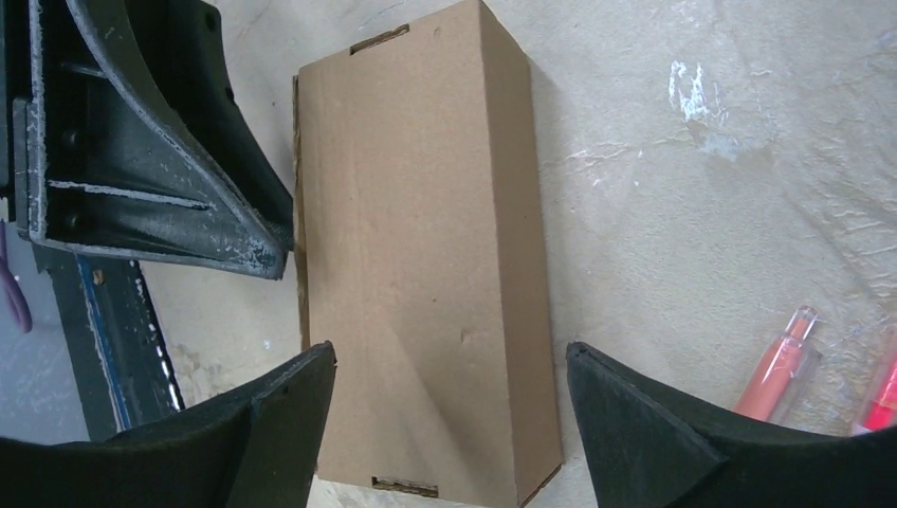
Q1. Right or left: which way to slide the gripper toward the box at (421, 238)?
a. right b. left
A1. b

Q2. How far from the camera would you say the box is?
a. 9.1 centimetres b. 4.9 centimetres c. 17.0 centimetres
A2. c

